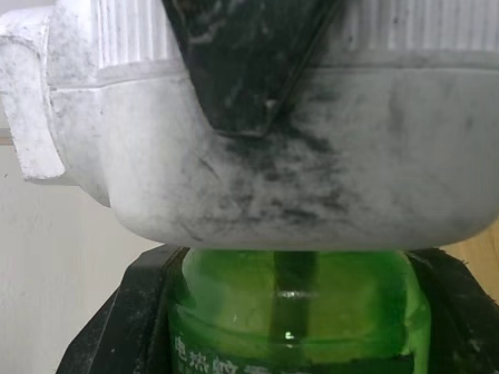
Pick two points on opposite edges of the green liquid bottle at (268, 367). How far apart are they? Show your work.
True size ~ 3.8 cm
Opposite edges: (173, 366), (427, 370)
Size in the image = sqrt((427 - 173)**2 + (370 - 366)**2) = 254 px
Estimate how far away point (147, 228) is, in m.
0.055
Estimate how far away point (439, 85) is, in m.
0.049
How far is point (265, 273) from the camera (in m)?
0.062
